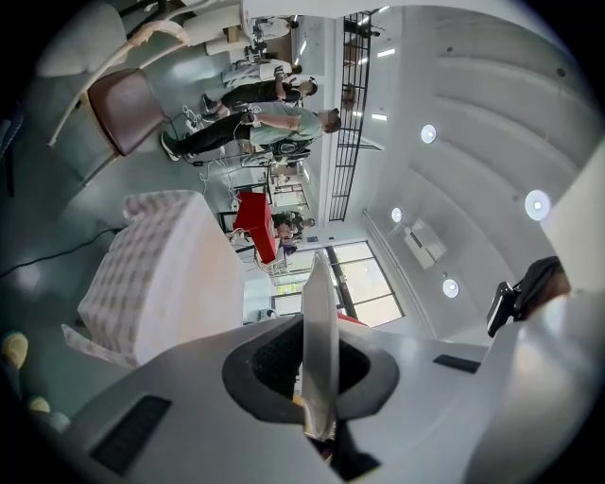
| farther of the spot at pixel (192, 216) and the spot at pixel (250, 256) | the spot at pixel (250, 256) |
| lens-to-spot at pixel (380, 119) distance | 441 centimeters |
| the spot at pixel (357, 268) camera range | 525 centimeters |
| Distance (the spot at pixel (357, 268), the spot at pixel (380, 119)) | 628 centimeters |
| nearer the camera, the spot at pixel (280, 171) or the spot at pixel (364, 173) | the spot at pixel (364, 173) |
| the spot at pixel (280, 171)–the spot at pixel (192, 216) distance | 771 centimeters |
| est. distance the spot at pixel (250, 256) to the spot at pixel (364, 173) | 502 centimeters |
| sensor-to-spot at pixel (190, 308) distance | 37 centimeters |
